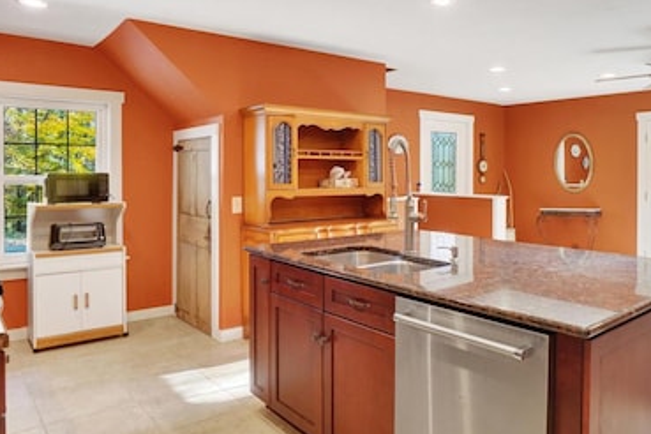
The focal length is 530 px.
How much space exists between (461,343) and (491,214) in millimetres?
4771

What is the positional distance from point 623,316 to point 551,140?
6305 millimetres

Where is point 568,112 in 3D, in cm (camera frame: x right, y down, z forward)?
(341, -147, 700)

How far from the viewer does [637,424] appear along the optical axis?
5.62ft

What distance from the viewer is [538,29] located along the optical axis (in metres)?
3.62

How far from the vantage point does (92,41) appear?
4373 mm

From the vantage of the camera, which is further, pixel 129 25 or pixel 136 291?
pixel 136 291

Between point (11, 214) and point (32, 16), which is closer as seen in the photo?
point (32, 16)

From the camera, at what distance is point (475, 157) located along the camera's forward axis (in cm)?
747

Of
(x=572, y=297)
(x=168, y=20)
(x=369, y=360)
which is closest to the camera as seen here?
(x=572, y=297)

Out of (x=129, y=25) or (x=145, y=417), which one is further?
(x=129, y=25)

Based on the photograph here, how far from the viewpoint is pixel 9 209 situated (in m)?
4.50

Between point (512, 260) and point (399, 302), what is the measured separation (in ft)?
2.68

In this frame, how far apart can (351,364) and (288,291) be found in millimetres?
548

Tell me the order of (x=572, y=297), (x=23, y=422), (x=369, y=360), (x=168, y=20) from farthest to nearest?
(x=168, y=20) → (x=23, y=422) → (x=369, y=360) → (x=572, y=297)

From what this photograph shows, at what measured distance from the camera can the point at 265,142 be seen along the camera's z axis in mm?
4078

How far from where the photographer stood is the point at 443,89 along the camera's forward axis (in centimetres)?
640

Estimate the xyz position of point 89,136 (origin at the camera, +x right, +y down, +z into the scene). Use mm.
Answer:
(-2028, -713, 4750)

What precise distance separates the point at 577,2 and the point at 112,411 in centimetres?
363

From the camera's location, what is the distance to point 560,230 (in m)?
7.22

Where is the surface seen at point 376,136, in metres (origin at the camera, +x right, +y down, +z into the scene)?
(0.47, -0.73, 4.66)

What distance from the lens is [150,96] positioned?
4.81 metres

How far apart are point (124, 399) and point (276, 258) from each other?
1.41 metres
